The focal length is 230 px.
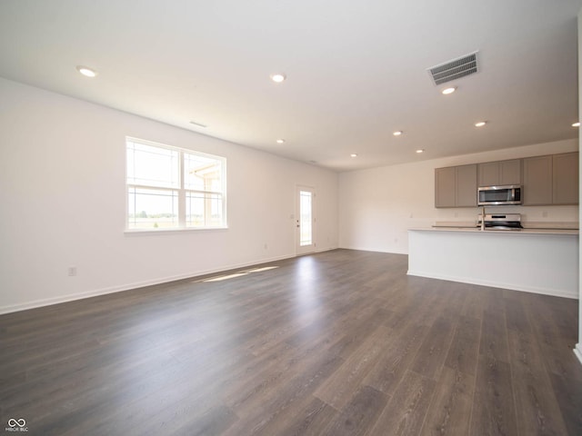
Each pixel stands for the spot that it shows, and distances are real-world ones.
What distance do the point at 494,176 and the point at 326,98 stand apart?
502cm

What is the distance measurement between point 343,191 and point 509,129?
486cm

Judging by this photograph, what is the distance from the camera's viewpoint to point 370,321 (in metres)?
2.68

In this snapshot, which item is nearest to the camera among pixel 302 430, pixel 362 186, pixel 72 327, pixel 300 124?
pixel 302 430

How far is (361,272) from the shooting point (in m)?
4.98

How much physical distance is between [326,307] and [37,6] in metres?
3.96

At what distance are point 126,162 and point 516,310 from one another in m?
5.97

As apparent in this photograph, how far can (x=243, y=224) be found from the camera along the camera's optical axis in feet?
18.2

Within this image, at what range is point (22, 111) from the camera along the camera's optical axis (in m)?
2.96

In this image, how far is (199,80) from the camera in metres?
2.84

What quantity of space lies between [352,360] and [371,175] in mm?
6979

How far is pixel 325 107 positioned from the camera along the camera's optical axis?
11.6 feet

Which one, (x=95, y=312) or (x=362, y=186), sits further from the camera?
(x=362, y=186)

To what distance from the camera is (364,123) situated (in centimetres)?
412

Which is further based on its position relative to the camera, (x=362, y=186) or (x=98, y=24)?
(x=362, y=186)

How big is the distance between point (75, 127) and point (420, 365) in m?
5.01

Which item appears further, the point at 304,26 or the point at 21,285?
the point at 21,285

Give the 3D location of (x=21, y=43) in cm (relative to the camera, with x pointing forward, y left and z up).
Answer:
(225, 258, 167)

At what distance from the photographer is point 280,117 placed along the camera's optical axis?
3889 mm

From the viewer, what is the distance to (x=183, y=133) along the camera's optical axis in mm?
4496

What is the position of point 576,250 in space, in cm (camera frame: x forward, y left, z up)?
(339, -413, -47)

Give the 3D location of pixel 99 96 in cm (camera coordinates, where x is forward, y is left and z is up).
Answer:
(327, 266, 169)

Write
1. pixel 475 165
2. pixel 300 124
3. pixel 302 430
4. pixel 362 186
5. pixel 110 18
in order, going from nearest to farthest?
pixel 302 430 → pixel 110 18 → pixel 300 124 → pixel 475 165 → pixel 362 186
